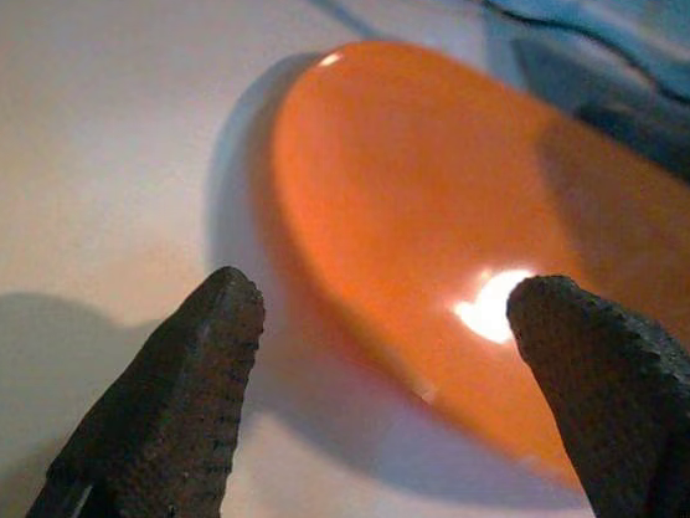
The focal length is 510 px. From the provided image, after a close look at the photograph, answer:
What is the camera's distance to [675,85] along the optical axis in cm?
48.4

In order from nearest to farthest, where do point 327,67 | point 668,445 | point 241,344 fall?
point 668,445
point 241,344
point 327,67

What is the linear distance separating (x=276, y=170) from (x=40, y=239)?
0.248 ft

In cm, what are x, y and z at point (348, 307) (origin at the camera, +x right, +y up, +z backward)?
(0.1, -1.3, -12.8)

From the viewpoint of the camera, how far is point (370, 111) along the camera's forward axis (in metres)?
0.213

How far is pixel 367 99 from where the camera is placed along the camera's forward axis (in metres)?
0.217

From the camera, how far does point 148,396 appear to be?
0.208 ft

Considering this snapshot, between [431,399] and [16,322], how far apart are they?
97 millimetres

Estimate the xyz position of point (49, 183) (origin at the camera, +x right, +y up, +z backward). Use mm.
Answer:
(-85, 22, -144)

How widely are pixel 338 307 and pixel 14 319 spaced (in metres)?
0.075

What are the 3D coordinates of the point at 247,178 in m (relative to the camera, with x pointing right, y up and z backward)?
(-0.034, 0.028, -0.174)

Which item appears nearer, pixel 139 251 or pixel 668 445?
pixel 668 445

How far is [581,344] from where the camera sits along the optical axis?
0.261 ft

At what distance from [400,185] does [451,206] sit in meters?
0.023

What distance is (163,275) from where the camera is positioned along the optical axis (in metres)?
0.136

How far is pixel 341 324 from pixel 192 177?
0.232 feet

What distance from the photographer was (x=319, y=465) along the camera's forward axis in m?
0.116

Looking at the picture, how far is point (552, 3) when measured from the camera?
1.496ft

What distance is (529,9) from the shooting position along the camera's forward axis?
17.93 inches

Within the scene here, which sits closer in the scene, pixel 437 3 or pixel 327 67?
pixel 327 67

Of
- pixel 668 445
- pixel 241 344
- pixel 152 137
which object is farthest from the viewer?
pixel 152 137

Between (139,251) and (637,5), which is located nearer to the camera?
(139,251)

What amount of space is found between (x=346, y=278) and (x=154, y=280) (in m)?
0.052
